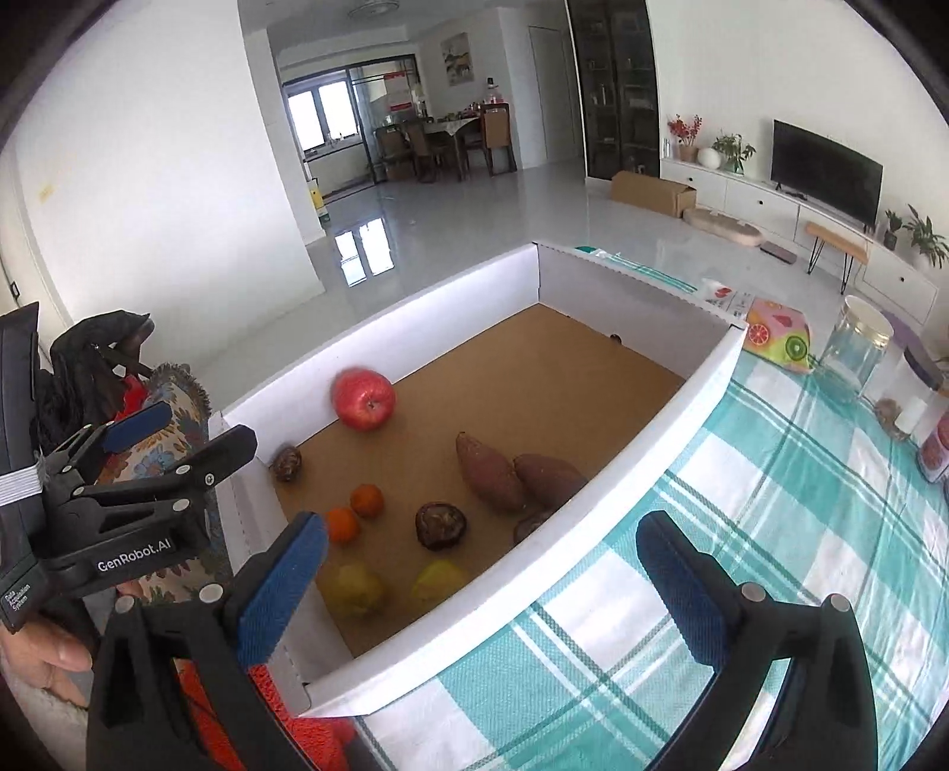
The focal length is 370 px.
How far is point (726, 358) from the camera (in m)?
0.272
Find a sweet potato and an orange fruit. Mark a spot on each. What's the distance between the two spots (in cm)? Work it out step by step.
Sweet potato: at (489, 475), depth ≈ 30.9 cm
Orange fruit: at (341, 520), depth ≈ 30.2 cm
Gap in the image plane ≈ 14.0 cm
Depth gap = 30.9 - 30.2 = 0.7 cm
Total distance = √(gap in the image plane² + depth gap²) = √(14.0² + 0.7²) = 14.0 cm
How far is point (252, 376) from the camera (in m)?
1.504
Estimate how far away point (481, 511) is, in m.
0.315
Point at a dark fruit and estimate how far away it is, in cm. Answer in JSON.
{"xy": [439, 525], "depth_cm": 28.7}
